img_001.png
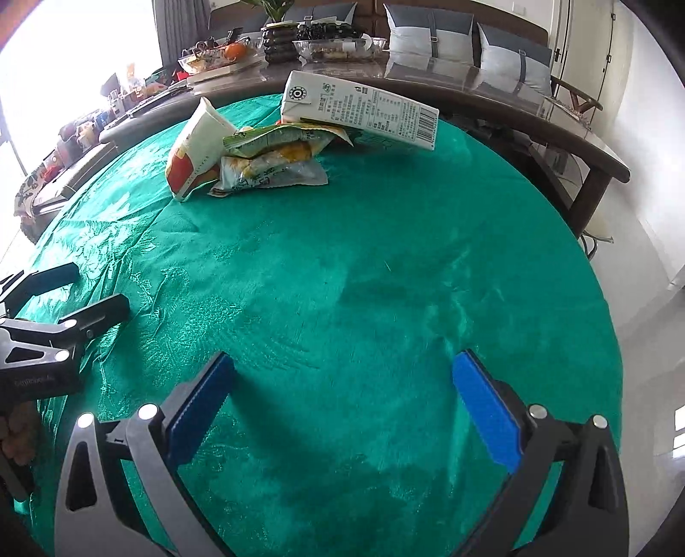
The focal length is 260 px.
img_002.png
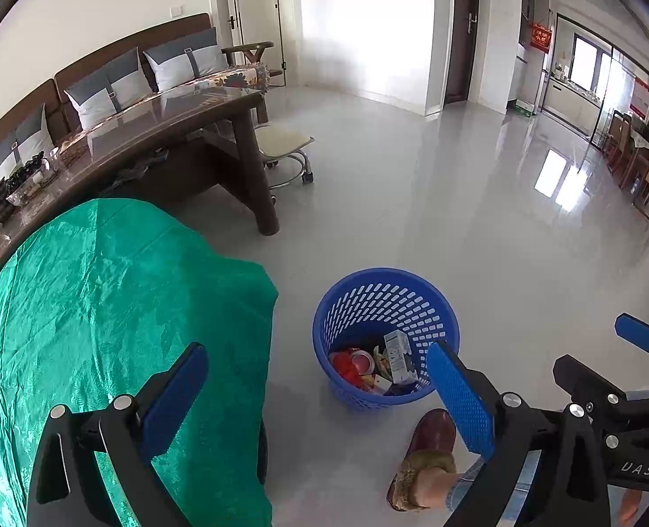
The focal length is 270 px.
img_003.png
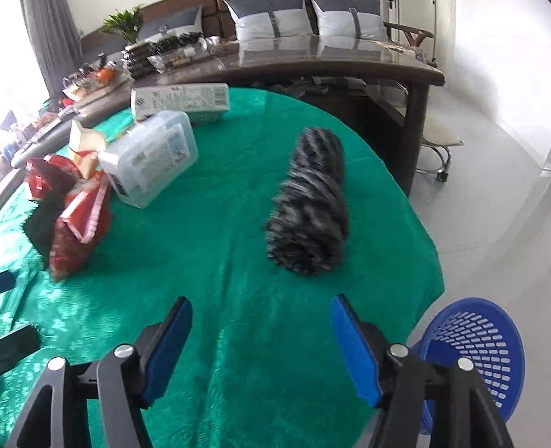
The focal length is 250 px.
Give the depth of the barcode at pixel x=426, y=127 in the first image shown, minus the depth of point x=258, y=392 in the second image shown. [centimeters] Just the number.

-11.5

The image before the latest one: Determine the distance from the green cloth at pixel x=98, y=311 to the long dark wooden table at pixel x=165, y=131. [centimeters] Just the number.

44.9

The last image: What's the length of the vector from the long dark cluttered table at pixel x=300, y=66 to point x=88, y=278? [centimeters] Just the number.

50.7

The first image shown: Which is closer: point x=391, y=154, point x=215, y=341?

point x=215, y=341

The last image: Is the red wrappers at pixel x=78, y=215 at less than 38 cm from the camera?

Yes

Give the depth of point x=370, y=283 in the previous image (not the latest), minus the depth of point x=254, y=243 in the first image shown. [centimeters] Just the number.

36.5

